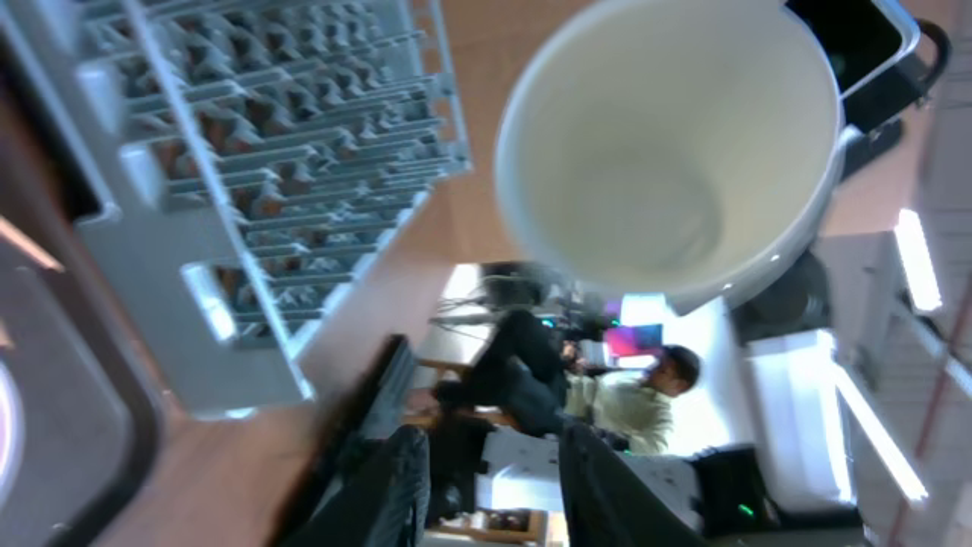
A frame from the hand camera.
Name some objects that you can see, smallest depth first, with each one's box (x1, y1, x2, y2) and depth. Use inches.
dark brown tray: [0, 71, 161, 545], 10.9 in
gray dish rack: [0, 0, 471, 419], 14.9 in

